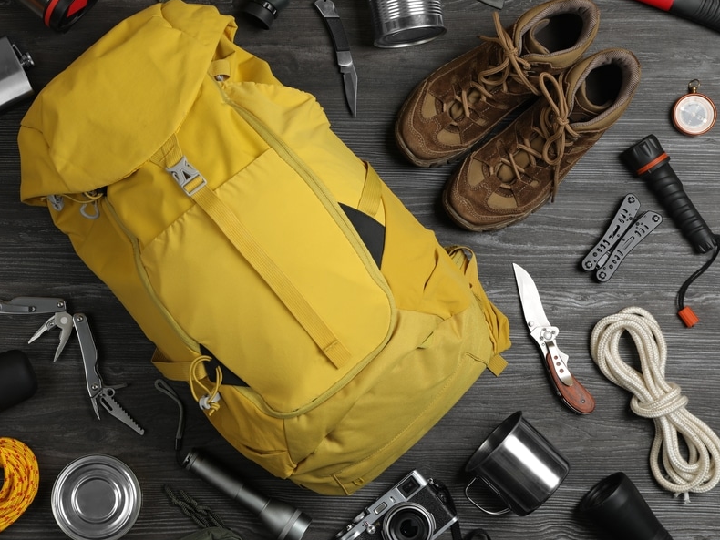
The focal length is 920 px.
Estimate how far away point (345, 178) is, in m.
0.90
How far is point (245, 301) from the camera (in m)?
0.86
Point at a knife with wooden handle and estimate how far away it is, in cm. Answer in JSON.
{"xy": [550, 347], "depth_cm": 103.7}
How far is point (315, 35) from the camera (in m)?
1.05
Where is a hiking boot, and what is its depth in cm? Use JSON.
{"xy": [493, 79], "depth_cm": 100.3}
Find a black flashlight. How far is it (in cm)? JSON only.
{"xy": [676, 208], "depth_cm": 104.3}
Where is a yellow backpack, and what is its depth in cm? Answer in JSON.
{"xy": [256, 248], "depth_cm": 85.7}
